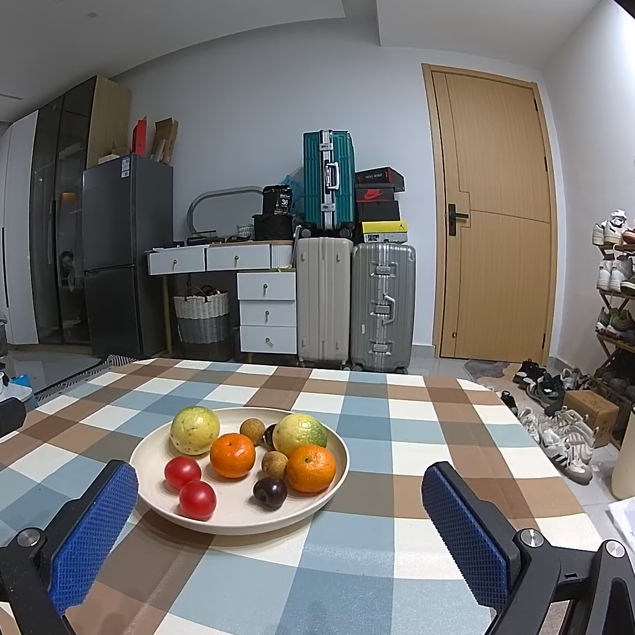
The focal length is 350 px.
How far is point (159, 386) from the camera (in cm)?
54.1
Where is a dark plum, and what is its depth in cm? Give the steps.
Location: (270, 493)
Endpoints: (252, 490), (286, 497)
Span in pixels = sqrt((286 - 252)**2 + (497 - 490)**2) = 35 px
Physical span ~ 2.7 cm
Distance from the camera = focal length * physical span / span in pixels = 350 * 2.7 / 35 = 27.0 cm
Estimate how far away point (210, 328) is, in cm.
209.8
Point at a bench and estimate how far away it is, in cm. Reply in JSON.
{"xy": [377, 587], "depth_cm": 18.5}
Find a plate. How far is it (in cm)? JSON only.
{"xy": [320, 503], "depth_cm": 23.5}
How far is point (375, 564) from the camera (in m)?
0.205
